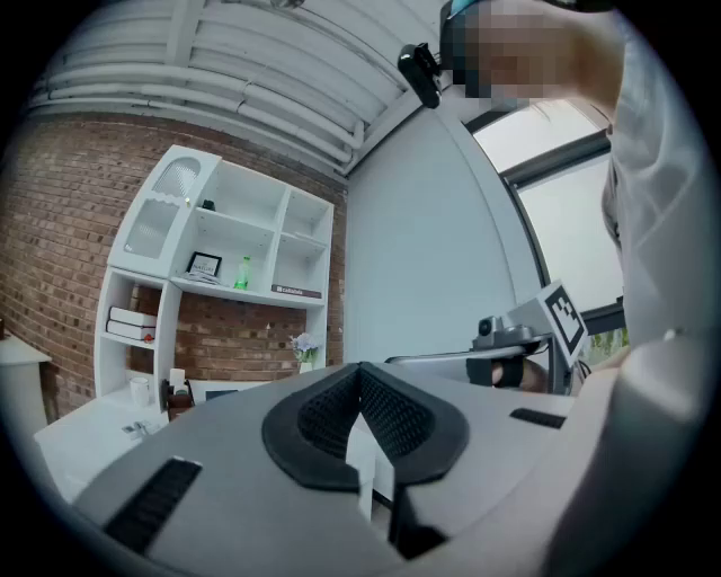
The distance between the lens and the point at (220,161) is 60.6cm.
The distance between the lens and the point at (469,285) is 64.9cm.
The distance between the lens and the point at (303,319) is 106.8cm.
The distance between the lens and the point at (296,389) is 7.0cm.
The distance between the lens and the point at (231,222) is 66.0cm.
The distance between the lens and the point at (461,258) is 69.4cm.
